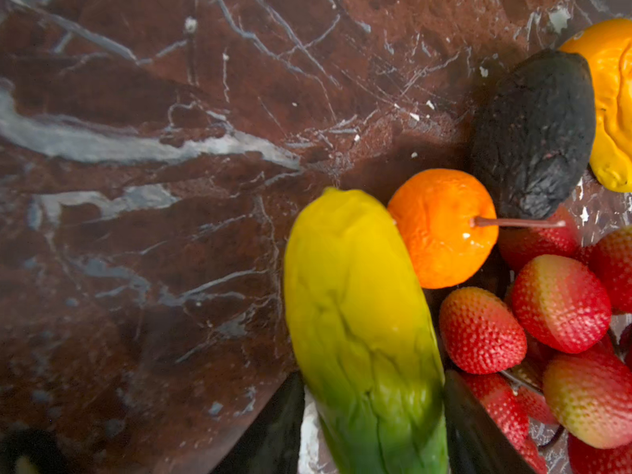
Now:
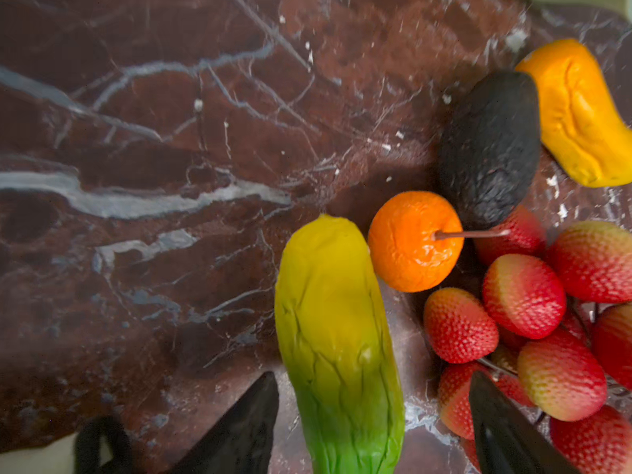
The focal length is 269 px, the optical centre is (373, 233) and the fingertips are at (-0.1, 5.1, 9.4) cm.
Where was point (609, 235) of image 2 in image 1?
out of view
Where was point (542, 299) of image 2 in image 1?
[590, 309]
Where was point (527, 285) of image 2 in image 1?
[573, 291]
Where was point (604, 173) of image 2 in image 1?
out of view
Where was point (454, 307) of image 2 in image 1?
[481, 311]
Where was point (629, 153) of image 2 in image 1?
out of view
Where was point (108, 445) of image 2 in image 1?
[33, 466]
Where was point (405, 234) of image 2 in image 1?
[440, 216]
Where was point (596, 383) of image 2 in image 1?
out of view
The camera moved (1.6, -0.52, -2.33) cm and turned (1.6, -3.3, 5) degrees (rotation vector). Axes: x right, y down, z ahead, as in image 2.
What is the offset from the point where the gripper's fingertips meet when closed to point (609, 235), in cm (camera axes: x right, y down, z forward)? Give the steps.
Same point in image 1: out of view, so can't triangulate
Depth by eye: about 11.8 cm
Right of the camera = (x - centre x) * depth / focal length = (609 - 373) * 11.8 / 269 = 10.4 cm
Down from the camera = (y - centre y) * depth / focal length = (235 - 233) * 11.8 / 269 = 0.1 cm
Offset = (right, down, depth) - fingertips = (10.4, 0.1, 11.8) - (-0.1, 5.1, 9.4) = (10.5, -5.0, 2.4) cm
If I closed now, would that point be between the fingertips? no
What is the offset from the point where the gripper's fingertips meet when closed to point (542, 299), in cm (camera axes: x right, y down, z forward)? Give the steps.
Same point in image 1: (590, 309)
Lens distortion: small
Without the rotation = (590, 309) rotated by (-1.6, 3.3, -5) degrees = (625, 300)
Shift in x = 625 - 542 = 83 px
Pixels from centre = 625 - 373 = 252 px
Depth = (focal length * move right - pixels from centre * move ahead) / shift = (269 * 1.6 - 252 * (-2.33)) / 83 = (430.4 - (-587.16)) / 83 = 1017.56 / 83 = 12.3 cm
Right of the camera: about 7.8 cm
Down from the camera: about 2.8 cm
Offset = (right, down, depth) - fingertips = (7.8, 2.8, 12.3) - (-0.1, 5.1, 9.4) = (7.9, -2.3, 2.9) cm
If I closed now, would that point be between the fingertips? no
